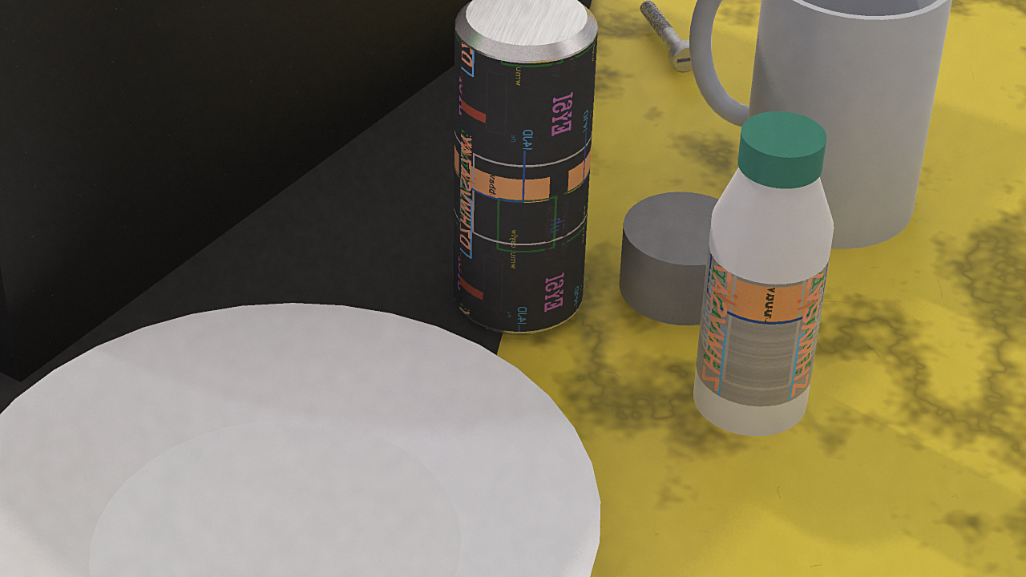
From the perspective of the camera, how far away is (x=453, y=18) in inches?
36.23

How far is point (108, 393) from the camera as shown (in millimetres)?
712

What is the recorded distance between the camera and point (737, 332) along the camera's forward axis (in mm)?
700

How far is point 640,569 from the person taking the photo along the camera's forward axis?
670 mm

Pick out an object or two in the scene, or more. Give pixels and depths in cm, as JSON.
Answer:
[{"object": "can", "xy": [522, 160], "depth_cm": 71.4}, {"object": "cylinder", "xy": [667, 256], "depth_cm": 76.6}]

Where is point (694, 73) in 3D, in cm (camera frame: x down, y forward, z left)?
(-9.7, 85.8, -8.2)

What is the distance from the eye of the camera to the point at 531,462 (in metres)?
0.687

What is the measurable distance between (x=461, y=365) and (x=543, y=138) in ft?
0.301

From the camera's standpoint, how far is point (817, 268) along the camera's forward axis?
27.06 inches

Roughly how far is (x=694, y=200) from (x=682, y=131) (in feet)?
0.346

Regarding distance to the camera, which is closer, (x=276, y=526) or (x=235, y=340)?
(x=276, y=526)

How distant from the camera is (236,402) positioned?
2.371 feet

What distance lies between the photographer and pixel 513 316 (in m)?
0.759

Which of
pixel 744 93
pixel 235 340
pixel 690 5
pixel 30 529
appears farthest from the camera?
pixel 690 5

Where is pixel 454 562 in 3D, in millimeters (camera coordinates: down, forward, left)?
(95, 663, 20)

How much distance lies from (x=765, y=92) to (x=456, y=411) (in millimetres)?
202

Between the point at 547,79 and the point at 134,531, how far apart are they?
218mm

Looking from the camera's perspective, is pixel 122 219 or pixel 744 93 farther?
pixel 744 93
